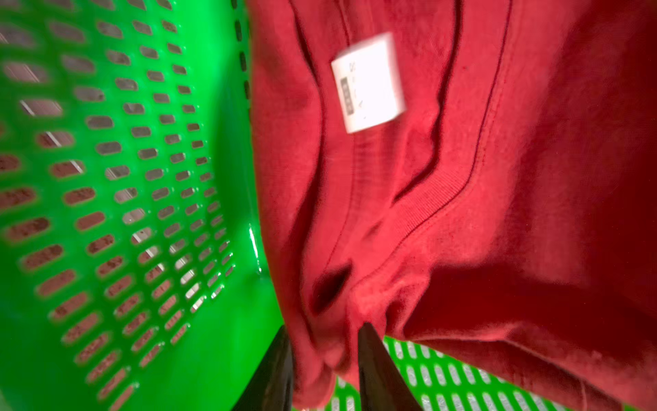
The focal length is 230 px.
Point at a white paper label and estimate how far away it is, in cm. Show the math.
Pixel: (366, 72)
Edge pixels: (338, 90), (398, 76)
Span in the image = √((398 − 338)² + (90 − 76)²) = 62 px
Real span ≈ 2.1 cm
Depth = focal length × real span ÷ span in the image = 230 × 2.1 ÷ 62 = 7.8 cm
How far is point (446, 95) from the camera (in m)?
0.083
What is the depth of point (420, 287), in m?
0.119
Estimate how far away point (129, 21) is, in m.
0.077
